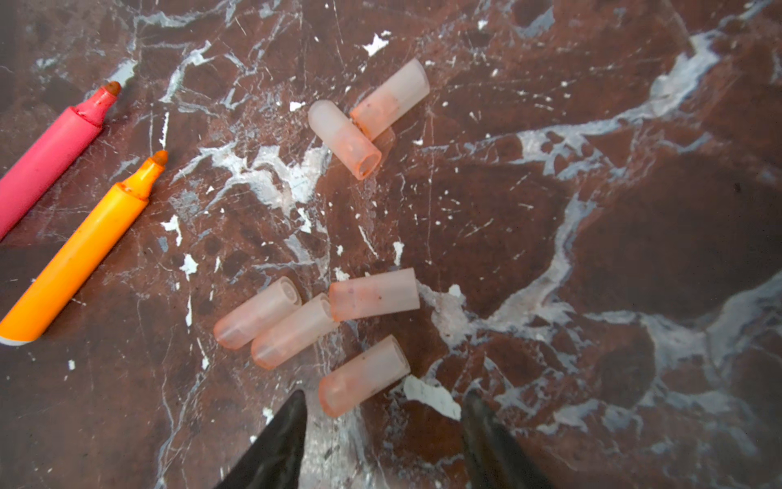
Question: Split the photo with one vertical cut so the pale pink cap at [332, 126] and the orange pen at [115, 212] land in different parts: is the orange pen at [115, 212] in the left or right part? Format: JSON
Answer: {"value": "left"}

Question: Stitching this image onto the right end of a panorama, would the red-pink pen at [77, 126] sit nearer the stitch line than the far edge? Format: JSON
Answer: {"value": "yes"}

Question: For a vector drawn from the red-pink pen at [77, 126] to the translucent pinkish pen cap at [378, 367] in image coordinates, does its horizontal component point left or right? Format: JSON
Answer: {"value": "right"}

Question: Which object has less sideways clearance from the picture's left border, the translucent pinkish pen cap at [378, 367] or the orange pen at [115, 212]? Format: JSON
Answer: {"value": "the orange pen"}

Question: If the photo were a map with north at the top, would the pale pink cap at [332, 126] be south of the orange pen at [115, 212]? Format: JSON
Answer: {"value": "no"}

